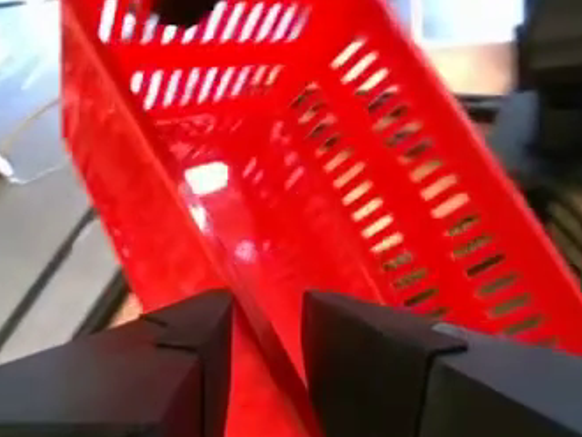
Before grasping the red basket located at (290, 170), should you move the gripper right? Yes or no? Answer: Yes
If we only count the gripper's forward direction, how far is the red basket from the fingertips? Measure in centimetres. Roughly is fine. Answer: The red basket is 14 centimeters ahead.
